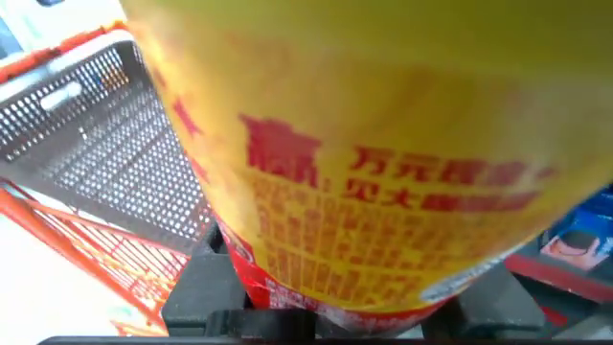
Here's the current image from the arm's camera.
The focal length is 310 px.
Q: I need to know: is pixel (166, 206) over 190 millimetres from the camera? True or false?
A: true
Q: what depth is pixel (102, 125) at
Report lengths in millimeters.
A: 521 millimetres
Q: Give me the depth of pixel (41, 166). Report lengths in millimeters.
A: 461 millimetres
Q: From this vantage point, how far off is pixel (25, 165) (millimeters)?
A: 461 millimetres
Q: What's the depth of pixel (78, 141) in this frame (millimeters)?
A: 495 millimetres
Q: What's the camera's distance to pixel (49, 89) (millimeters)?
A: 509 millimetres
